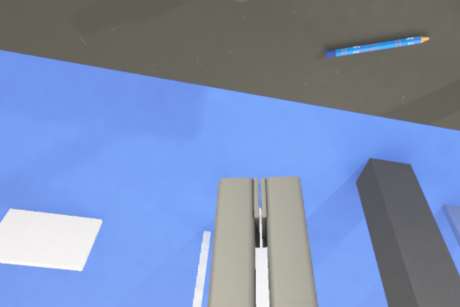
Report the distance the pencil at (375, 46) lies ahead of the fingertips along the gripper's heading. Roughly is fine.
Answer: 34 cm.
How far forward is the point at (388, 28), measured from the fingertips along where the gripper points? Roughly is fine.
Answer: Still 35 cm.
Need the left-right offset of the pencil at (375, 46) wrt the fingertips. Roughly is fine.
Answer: Probably 17 cm right.
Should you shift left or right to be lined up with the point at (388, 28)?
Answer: Right, no doubt.
